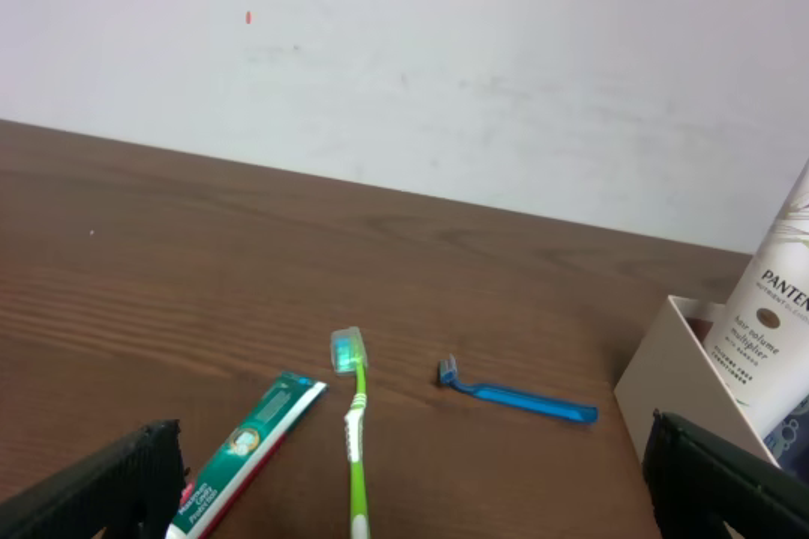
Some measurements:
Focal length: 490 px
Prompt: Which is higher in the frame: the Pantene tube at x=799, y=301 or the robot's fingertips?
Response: In the frame, the Pantene tube at x=799, y=301 appears higher than the robot's fingertips.

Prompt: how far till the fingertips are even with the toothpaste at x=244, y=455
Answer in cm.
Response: Roughly 11.2 centimeters.

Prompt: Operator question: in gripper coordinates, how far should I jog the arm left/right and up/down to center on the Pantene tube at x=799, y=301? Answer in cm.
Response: It's 18.7 centimeters to the right and 4.2 centimeters down in the gripper's frame.

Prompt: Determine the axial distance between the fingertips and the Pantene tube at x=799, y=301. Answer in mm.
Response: About 128 millimeters along the axis.

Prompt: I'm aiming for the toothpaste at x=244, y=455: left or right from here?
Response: Left.

